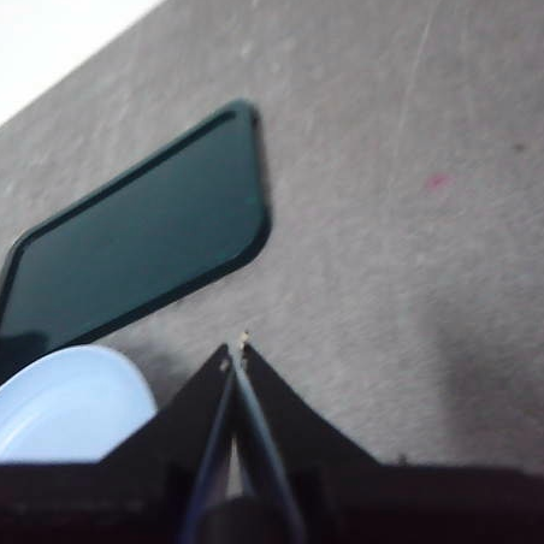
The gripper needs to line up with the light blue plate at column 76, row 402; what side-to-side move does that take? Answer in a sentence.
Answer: Relative to the jaws, the side-to-side position of the light blue plate at column 76, row 402 is 9.3 cm to the left.
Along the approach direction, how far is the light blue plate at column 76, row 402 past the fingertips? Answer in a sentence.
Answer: Measured along the approach axis, the fingertips are short of the light blue plate at column 76, row 402 by 16.1 cm.
